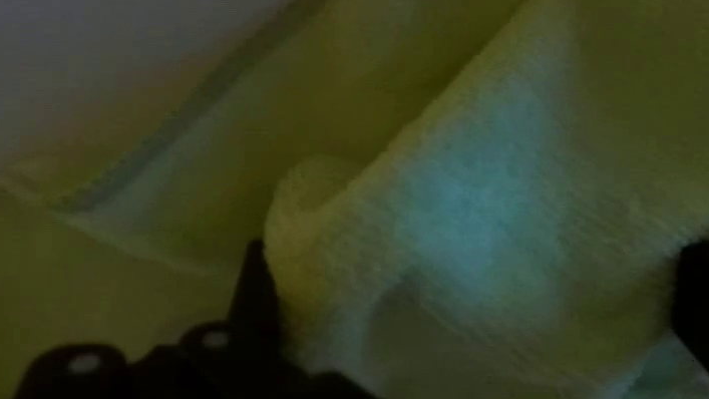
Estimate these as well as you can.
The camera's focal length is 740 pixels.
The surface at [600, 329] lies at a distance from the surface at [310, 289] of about 0.06 m.
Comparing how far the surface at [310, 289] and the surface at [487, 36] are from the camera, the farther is the surface at [487, 36].
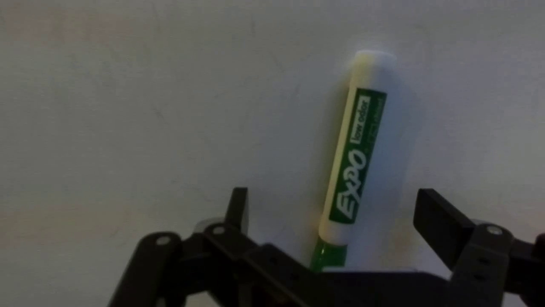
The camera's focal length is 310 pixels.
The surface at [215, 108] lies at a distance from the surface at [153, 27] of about 0.05 m.
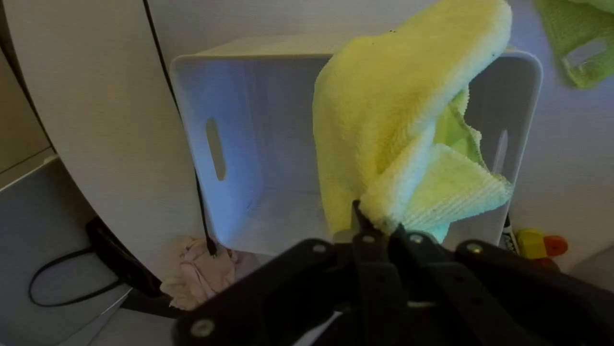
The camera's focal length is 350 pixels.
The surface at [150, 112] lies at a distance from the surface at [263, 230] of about 0.32 m.
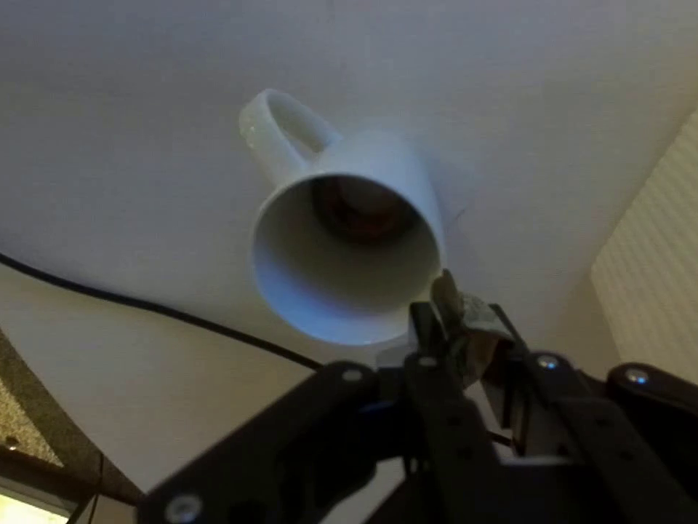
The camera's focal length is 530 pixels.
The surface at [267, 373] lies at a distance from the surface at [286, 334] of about 0.04 m.
